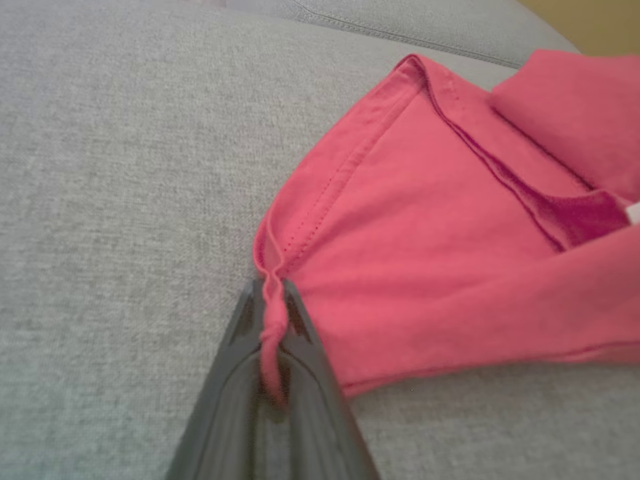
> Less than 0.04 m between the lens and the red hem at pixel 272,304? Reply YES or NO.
NO
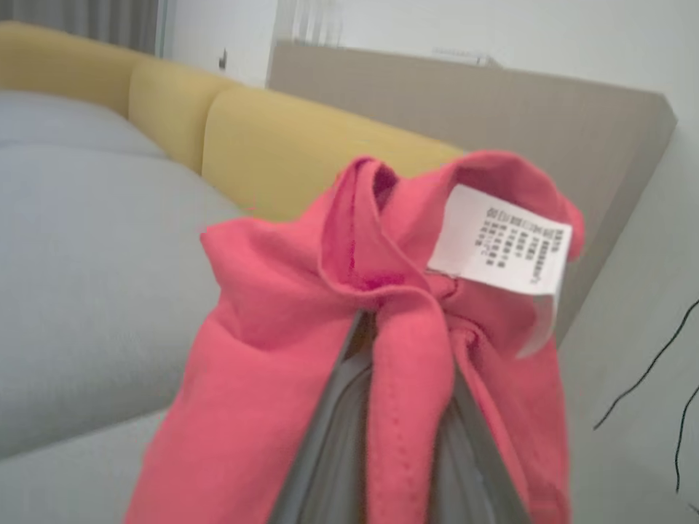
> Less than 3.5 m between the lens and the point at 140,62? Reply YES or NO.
YES
